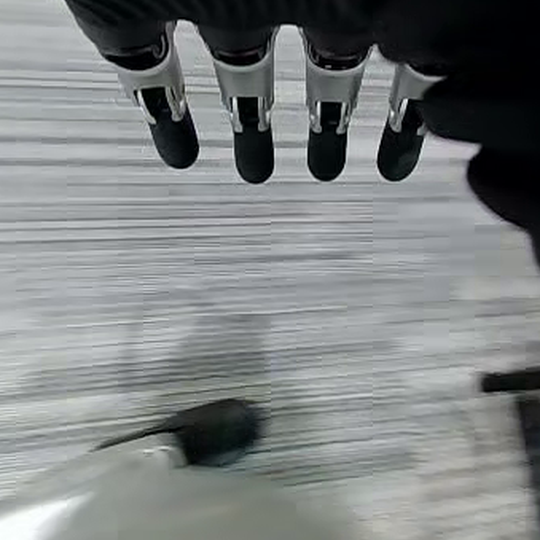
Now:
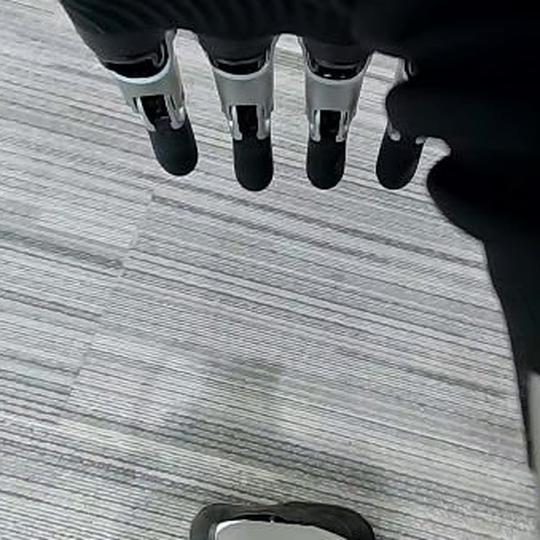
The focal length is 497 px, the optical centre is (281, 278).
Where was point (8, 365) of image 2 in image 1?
out of view
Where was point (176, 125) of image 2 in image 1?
on the gripper
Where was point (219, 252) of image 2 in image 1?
[36, 204]
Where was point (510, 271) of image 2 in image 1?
on the gripper
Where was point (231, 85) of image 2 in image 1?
on the gripper
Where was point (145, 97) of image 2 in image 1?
on the gripper
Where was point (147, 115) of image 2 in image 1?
on the gripper
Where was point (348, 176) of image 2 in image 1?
hidden
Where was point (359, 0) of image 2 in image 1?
on the gripper
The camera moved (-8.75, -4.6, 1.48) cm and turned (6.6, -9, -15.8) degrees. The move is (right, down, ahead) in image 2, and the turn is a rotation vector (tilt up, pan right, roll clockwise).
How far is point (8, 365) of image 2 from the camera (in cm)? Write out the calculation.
Same point in image 1: out of view, so can't triangulate
Depth ≈ 53.4 cm
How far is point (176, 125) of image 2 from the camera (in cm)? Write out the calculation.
Same point in image 1: it moves with the camera, so can't triangulate
Depth ≈ 15.8 cm
